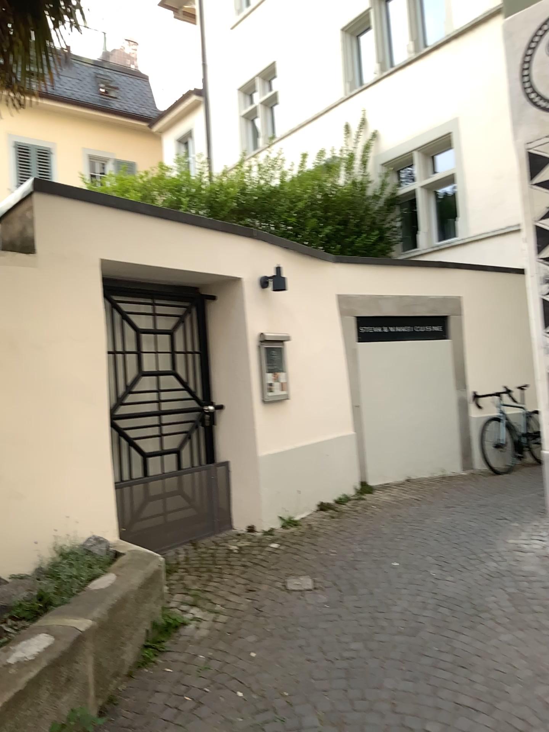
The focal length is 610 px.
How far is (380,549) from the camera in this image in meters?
4.50

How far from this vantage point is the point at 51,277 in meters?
3.69

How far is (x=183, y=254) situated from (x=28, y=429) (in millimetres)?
1741

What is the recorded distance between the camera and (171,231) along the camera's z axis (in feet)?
14.7

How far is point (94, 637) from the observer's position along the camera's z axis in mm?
2576

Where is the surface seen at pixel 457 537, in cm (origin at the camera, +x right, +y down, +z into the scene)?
(138, 132, 464)

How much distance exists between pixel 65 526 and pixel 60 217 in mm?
1865

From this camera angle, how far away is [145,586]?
10.5ft

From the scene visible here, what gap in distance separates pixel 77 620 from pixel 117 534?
4.60ft

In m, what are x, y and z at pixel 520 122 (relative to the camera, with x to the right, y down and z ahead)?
(1.97, -1.93, 4.92)

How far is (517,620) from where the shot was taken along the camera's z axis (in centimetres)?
327

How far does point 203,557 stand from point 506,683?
231cm

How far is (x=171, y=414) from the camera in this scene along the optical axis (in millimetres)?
4996

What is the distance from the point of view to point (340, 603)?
359cm

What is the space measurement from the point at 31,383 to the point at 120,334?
1.14 m

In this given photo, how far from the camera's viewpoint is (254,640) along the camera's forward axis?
3.18 m

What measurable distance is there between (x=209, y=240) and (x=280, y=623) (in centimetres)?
286

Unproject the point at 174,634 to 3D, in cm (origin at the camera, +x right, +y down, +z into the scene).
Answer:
(-53, 143, 323)
